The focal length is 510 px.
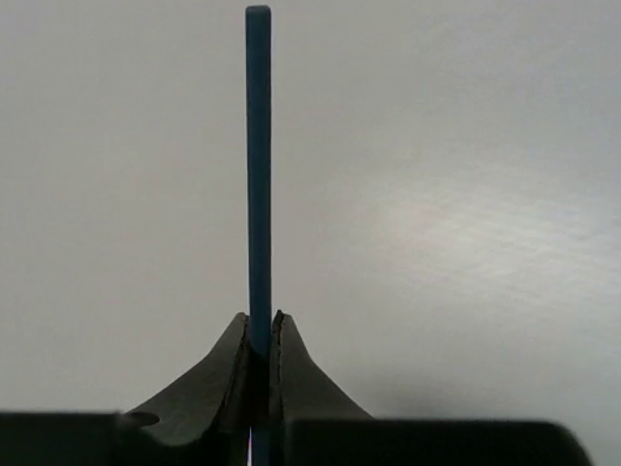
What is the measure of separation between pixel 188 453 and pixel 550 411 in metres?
0.22

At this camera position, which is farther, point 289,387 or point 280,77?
point 280,77

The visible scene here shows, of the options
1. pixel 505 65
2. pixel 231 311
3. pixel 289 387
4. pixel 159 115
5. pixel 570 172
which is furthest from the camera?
pixel 159 115

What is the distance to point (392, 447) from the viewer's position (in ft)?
0.10

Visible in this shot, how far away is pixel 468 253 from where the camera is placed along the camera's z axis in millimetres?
254

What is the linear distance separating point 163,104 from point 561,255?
25.2 cm

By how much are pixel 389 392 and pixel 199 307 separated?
12.1 cm

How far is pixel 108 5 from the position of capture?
37.1 cm

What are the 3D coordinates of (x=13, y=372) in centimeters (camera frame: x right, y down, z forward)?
(-20.8, 9.8, 34.0)

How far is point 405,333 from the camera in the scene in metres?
0.26

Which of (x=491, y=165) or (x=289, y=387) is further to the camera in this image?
(x=491, y=165)

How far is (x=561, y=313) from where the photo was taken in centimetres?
23.5

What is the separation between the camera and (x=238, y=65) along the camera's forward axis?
32.2 cm

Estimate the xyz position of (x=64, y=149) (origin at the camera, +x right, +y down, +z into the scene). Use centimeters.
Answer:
(-17.6, -6.0, 36.0)

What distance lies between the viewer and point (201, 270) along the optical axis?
303 mm

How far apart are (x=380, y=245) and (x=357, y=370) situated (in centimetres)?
6.6

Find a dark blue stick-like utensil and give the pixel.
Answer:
(258, 146)

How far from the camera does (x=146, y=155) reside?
333 mm
